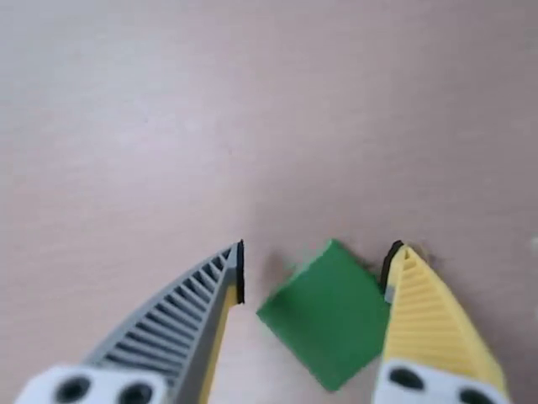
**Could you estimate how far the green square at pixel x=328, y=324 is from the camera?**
131 mm, roughly.

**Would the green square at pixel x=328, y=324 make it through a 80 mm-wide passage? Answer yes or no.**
Yes.

